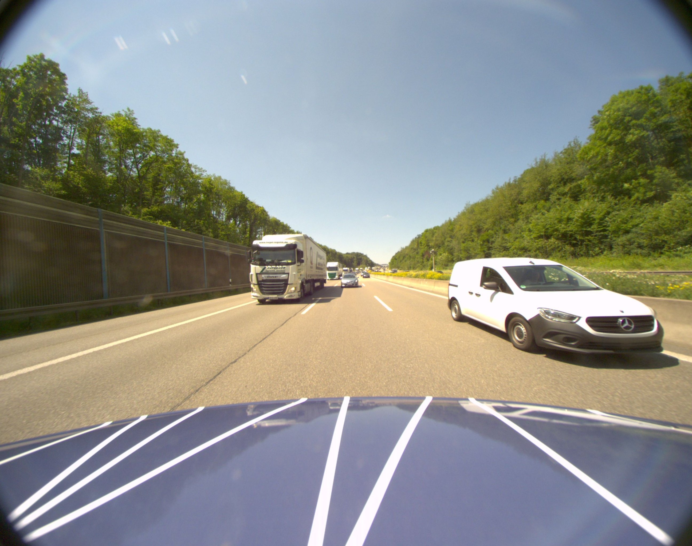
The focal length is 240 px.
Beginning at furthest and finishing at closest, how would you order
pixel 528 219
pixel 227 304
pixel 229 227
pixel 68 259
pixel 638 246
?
pixel 229 227, pixel 528 219, pixel 638 246, pixel 227 304, pixel 68 259

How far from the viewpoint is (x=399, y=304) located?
11.9m

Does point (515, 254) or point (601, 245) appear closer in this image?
point (601, 245)

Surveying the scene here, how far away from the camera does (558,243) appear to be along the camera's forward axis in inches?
1435

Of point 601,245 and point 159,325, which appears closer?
point 159,325

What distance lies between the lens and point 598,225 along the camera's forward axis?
32.9m

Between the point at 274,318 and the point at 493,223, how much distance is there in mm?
75211

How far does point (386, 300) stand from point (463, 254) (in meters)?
73.4

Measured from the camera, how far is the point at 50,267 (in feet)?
31.1

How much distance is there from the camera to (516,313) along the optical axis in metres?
4.96

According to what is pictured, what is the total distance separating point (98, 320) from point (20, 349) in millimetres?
4624

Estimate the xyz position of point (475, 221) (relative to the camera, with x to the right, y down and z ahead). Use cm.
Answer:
(3748, -1581, 7107)

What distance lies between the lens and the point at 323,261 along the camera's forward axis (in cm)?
2511

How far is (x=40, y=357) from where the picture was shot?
5448mm

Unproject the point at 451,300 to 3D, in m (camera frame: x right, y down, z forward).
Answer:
(3.14, 0.76, 7.31)

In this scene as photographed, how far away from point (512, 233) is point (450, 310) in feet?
185

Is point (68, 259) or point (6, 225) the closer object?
point (6, 225)

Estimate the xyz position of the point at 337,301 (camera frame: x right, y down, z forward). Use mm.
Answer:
(-588, 1498, 13842)

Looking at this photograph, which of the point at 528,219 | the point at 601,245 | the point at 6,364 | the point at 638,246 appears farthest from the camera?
the point at 528,219

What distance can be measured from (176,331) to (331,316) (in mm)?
5046

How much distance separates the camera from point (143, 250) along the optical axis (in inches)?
544

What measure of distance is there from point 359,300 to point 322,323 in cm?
602

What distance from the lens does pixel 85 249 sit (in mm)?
10789
